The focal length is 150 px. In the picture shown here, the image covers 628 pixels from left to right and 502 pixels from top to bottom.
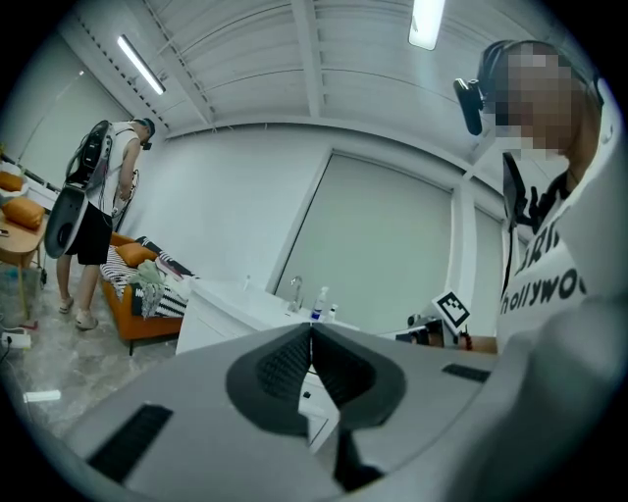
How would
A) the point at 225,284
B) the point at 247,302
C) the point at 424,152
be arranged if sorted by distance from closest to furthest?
the point at 247,302, the point at 225,284, the point at 424,152

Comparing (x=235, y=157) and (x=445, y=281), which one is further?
(x=235, y=157)

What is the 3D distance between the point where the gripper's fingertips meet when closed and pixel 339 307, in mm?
1219

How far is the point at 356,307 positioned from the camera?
3.965 ft

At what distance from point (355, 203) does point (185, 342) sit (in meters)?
1.761

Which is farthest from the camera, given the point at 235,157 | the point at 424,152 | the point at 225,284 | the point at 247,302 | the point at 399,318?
the point at 235,157

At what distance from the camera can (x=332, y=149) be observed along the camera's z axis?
1.595 meters

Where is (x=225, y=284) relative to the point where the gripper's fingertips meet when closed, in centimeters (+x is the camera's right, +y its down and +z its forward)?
(-62.8, 19.2, 83.9)

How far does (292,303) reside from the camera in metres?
1.014

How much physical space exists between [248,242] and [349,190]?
113.8cm

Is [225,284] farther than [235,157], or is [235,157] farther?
[235,157]

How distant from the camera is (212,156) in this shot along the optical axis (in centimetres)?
169.6

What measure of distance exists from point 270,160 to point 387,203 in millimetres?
1368

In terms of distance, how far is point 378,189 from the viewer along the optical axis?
145.3 centimetres

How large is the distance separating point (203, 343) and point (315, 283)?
0.938 metres

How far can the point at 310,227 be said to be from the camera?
1.423m

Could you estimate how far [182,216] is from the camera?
4.838 ft

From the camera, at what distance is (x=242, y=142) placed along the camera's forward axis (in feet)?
5.492

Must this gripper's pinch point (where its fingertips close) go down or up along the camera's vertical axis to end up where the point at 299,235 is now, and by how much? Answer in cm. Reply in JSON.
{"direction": "up", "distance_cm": 19.4}

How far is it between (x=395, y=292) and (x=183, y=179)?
3077 mm

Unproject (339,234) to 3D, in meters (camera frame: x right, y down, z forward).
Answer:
(0.247, -0.147, 1.378)

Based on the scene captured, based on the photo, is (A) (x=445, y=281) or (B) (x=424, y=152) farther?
(B) (x=424, y=152)

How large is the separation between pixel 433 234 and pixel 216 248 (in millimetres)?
2182

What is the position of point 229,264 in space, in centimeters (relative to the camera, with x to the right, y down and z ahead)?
(-75.6, 12.6, 123.5)

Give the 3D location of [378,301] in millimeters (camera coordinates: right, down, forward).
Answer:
(574, 450, 1200)

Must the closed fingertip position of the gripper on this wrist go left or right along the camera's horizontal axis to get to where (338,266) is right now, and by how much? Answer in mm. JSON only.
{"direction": "right", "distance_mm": 218}

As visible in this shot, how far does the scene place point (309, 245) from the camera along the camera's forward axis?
138.2 centimetres
